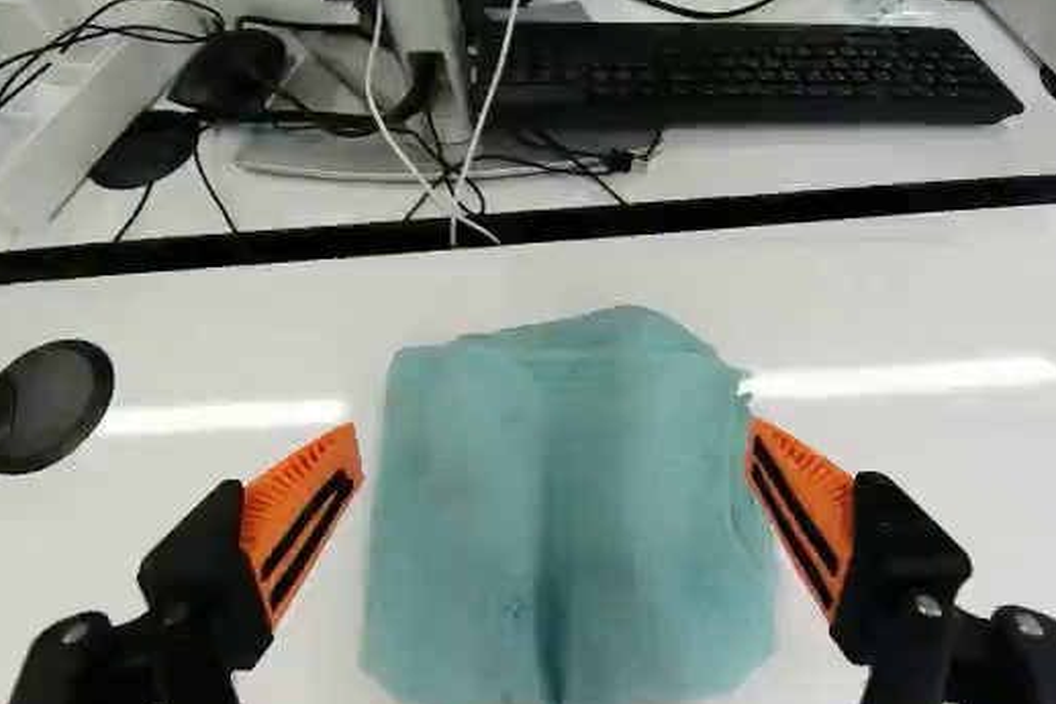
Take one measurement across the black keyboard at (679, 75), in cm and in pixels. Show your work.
Physical size ≈ 41.2 cm
Edge pixels: (503, 75), (995, 75)
Size in the image = 995 - 503 = 492 px
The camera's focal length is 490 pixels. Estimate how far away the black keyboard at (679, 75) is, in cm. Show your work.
Distance from the camera = focal length × physical size / size in the image = 490 × 41.2 / 492 = 41.0 cm
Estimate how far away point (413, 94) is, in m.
0.334
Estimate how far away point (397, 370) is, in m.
0.292
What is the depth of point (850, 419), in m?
0.298
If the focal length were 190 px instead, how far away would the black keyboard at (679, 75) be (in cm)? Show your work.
Distance from the camera = focal length × physical size / size in the image = 190 × 41.2 / 492 = 15.9 cm
